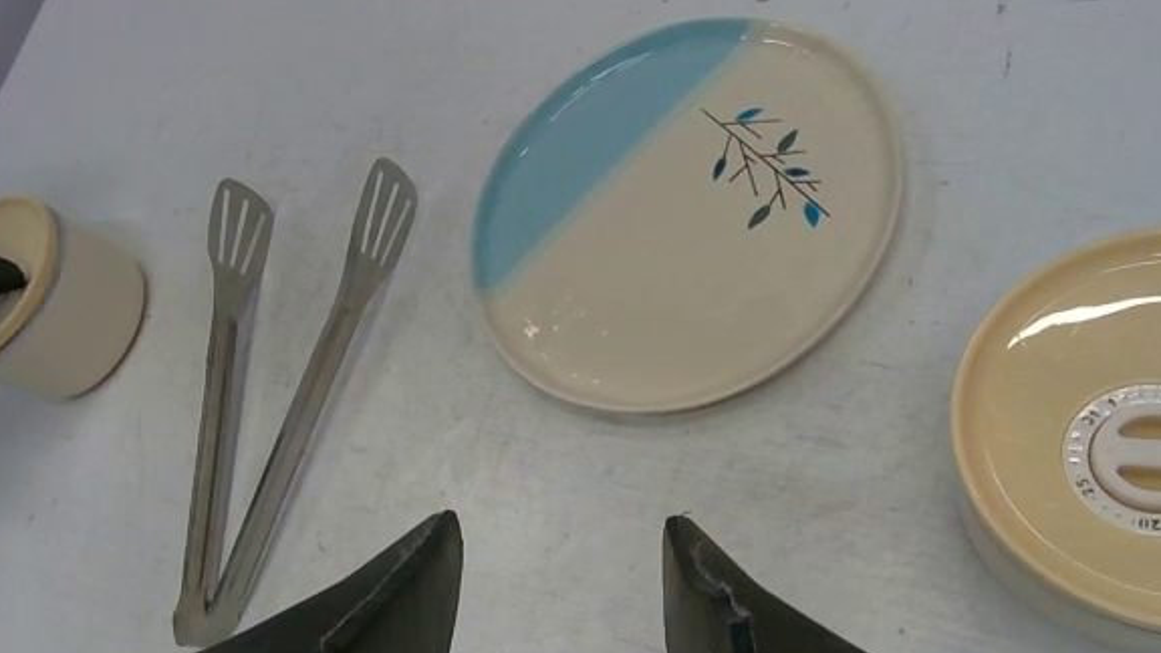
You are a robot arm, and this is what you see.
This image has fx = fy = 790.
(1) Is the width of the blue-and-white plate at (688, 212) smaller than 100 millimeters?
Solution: no
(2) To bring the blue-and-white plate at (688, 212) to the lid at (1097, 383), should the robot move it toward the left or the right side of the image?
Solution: right
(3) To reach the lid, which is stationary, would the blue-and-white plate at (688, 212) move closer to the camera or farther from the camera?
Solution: closer
